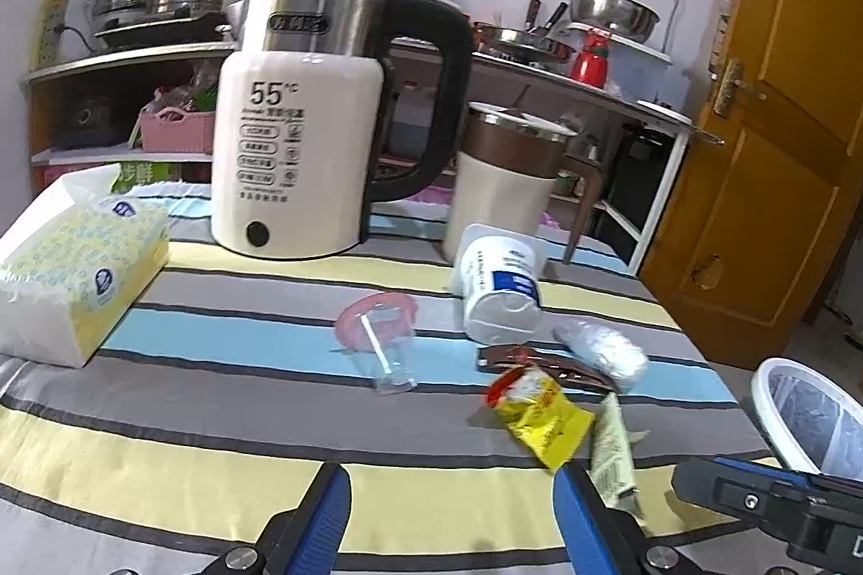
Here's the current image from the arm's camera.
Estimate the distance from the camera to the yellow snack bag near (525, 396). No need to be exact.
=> 8 inches
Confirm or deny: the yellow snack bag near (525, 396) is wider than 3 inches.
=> nope
